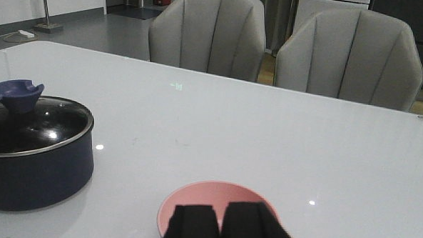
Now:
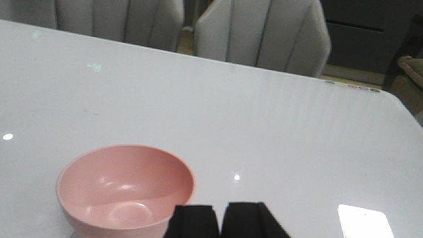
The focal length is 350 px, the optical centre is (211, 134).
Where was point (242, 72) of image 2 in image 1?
[324, 104]
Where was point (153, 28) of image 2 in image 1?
[235, 57]
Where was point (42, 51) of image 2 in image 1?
[139, 83]
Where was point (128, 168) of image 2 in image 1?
[216, 202]
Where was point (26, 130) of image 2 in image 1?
[128, 158]
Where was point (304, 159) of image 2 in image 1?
[392, 203]
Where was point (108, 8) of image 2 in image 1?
[195, 39]
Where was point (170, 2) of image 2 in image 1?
[252, 33]
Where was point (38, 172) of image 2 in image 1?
[138, 199]
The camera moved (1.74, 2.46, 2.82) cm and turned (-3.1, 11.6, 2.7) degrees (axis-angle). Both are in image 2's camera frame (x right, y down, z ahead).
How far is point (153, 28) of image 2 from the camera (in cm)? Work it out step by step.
Match in image 1: (235, 57)
Lens distortion: small
Without the rotation = (235, 57) rotated by (3.1, -11.6, -2.7) degrees = (159, 37)
Shift in y = 37 - 28 = 9 px, too small to triangulate
Estimated depth ≈ 131.9 cm
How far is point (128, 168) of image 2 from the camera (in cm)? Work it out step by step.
Match in image 1: (216, 202)
Lens distortion: small
Without the rotation = (216, 202) rotated by (3.1, -11.6, -2.7) degrees = (147, 185)
Shift in x = 147 - 128 = 19 px
Pixels from centre = 147 - 211 = -64 px
Depth = (focal length × move right - pixels from centre × move ahead) / shift = (350 × 1.74 - (-64) × 2.82) / 19 = (609 - (-180.48)) / 19 = 789.48 / 19 = 41.6 cm
